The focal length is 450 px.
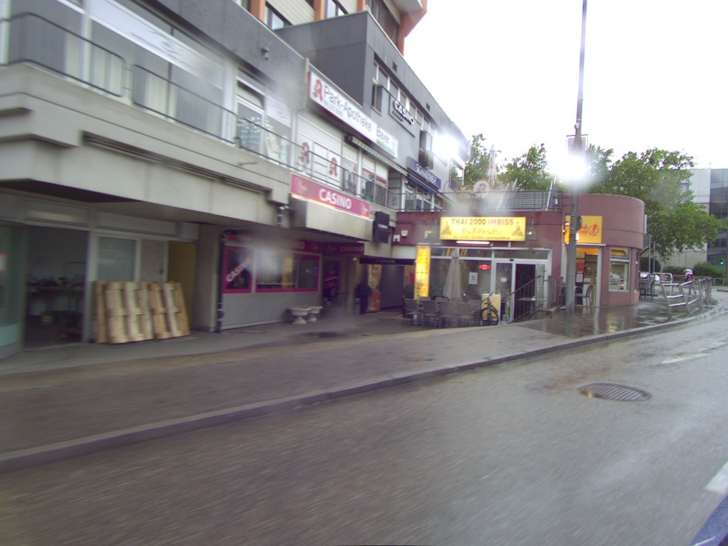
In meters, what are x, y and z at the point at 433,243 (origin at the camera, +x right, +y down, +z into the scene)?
(2.59, -1.04, 16.64)

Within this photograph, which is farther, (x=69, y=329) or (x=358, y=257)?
(x=358, y=257)

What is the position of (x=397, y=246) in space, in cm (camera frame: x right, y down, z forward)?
(132, -99, 1744)

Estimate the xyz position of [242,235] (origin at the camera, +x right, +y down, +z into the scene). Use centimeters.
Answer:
(-327, -97, 1233)

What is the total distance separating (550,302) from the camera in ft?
39.7

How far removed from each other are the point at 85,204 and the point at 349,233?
260 inches

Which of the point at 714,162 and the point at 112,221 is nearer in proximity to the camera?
the point at 112,221

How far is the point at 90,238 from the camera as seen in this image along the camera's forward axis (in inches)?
359

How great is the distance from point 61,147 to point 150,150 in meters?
1.31

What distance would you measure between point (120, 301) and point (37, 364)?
2.26m

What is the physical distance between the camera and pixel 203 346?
9810 mm

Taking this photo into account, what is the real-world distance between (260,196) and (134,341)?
154 inches

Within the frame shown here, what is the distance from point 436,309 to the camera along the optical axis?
14.5 m

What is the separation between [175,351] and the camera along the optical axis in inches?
353

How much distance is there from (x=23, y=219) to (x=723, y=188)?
77.7 m

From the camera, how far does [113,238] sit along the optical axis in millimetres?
9497

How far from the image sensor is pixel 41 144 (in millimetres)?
6226

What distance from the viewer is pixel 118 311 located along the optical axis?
9289 mm

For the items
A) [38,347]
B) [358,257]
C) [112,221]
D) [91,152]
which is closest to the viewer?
[91,152]

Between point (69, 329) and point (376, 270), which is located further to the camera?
point (376, 270)

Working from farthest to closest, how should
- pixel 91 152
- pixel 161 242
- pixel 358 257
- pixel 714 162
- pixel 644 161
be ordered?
pixel 714 162 > pixel 644 161 > pixel 358 257 > pixel 161 242 > pixel 91 152

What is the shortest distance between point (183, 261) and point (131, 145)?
506cm

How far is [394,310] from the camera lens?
20.2m
